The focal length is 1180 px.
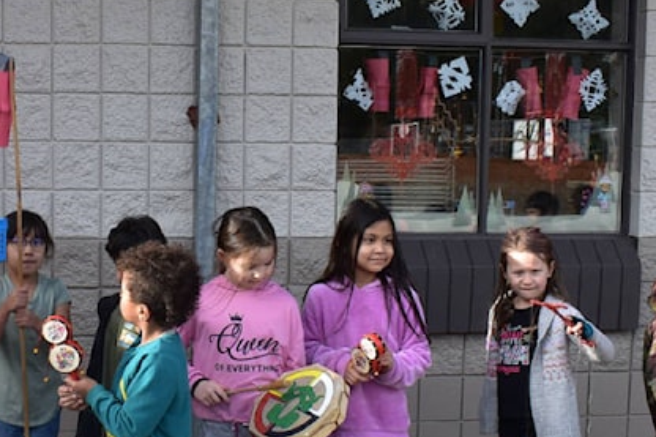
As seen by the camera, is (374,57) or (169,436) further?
(374,57)

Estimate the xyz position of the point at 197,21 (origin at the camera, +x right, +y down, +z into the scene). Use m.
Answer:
(-0.66, -0.99, 5.98)

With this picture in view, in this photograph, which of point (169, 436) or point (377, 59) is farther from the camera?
point (377, 59)

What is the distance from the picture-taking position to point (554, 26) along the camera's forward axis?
22.2 feet

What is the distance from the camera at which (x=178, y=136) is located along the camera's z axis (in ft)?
19.7

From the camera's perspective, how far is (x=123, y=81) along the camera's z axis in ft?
19.4

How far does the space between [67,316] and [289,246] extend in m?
2.03

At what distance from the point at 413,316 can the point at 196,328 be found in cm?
85

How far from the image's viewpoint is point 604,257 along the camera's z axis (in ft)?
21.8

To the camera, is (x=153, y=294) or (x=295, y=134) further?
(x=295, y=134)

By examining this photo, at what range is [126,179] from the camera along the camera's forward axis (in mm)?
5940

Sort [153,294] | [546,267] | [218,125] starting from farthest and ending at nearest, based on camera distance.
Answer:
1. [218,125]
2. [546,267]
3. [153,294]

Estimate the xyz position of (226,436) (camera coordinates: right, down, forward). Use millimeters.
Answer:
(-359, 773, 4157)

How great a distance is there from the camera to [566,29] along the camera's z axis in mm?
6803

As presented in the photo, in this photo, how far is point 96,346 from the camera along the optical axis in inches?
181

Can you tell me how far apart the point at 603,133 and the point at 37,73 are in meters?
3.19

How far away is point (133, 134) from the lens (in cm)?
594

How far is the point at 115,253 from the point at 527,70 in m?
3.09

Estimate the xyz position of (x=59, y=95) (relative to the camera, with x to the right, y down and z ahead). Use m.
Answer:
(-1.34, -0.62, 5.84)

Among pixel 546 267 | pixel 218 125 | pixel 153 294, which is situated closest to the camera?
pixel 153 294

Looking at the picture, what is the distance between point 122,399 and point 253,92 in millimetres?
2794

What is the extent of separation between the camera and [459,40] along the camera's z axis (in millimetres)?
6532

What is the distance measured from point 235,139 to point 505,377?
215cm
